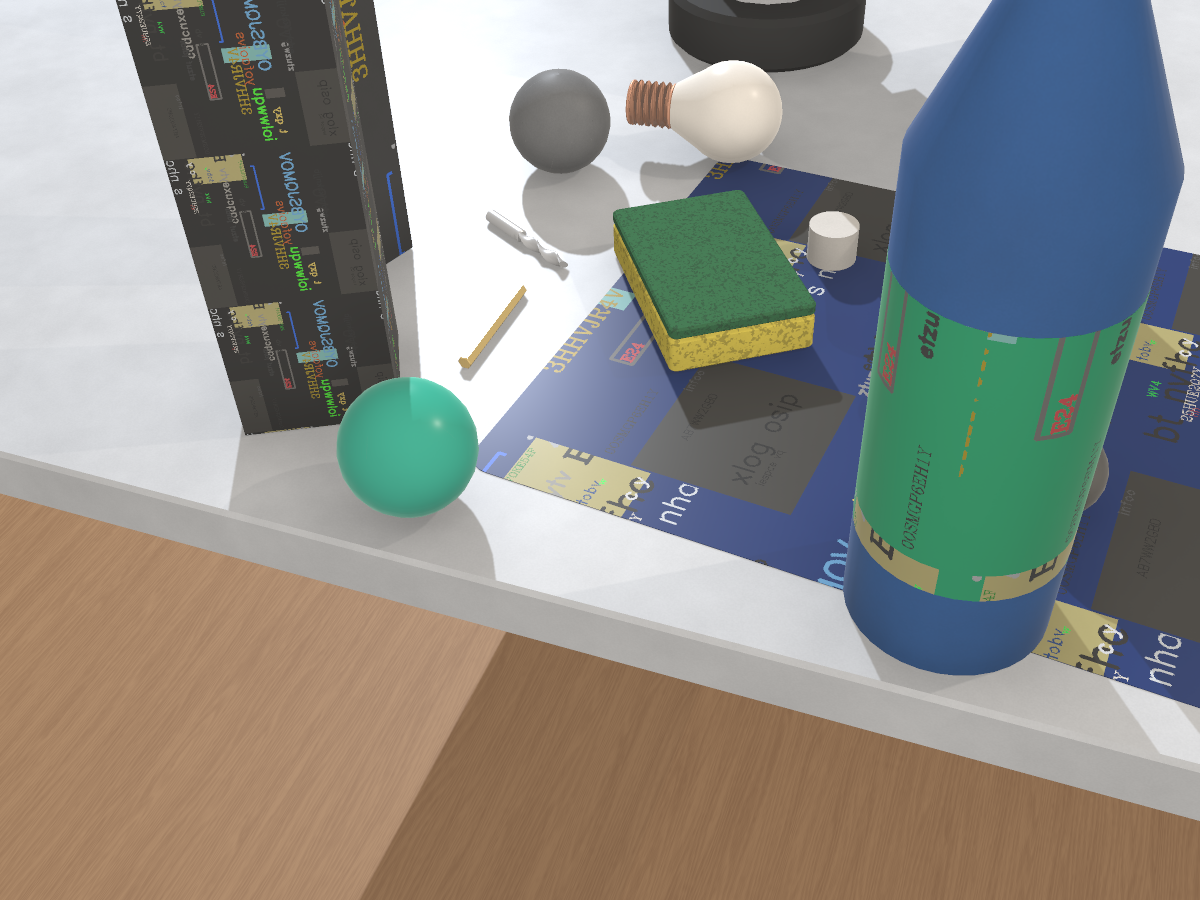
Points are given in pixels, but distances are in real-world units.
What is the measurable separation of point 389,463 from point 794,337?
207mm

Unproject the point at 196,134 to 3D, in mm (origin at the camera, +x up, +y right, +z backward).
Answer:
(116, -149, -469)

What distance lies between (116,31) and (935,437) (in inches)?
28.85

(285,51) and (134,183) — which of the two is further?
(134,183)

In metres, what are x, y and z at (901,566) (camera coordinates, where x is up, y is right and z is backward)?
(-0.039, 0.102, -0.431)

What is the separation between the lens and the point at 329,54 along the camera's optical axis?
0.456 m

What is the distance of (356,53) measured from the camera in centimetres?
58.9

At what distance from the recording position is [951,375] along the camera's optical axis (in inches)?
14.63

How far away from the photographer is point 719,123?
2.268 feet

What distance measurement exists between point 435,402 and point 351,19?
0.662ft

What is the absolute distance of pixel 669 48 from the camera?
0.842m

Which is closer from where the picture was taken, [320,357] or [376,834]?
[320,357]

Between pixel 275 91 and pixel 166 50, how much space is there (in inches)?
1.53

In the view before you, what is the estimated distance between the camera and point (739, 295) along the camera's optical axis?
23.12 inches

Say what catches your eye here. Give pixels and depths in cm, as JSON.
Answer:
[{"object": "ball", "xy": [559, 121], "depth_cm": 68.6}, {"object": "sponge", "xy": [712, 280], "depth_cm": 59.7}]

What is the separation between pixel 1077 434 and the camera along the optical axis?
15.04 inches

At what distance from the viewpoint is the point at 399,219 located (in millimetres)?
657

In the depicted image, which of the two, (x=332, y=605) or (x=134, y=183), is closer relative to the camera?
(x=134, y=183)
